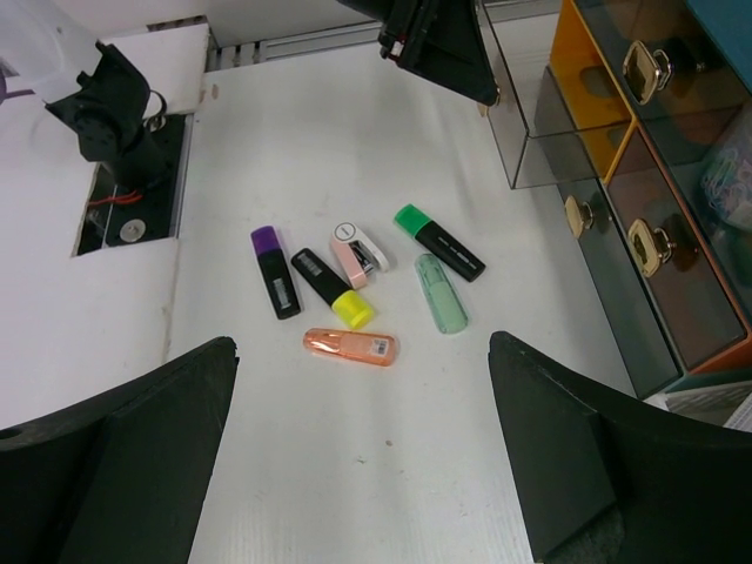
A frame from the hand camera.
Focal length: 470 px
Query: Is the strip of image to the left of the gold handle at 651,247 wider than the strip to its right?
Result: yes
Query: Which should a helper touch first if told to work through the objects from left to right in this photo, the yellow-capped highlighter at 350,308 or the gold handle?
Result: the yellow-capped highlighter
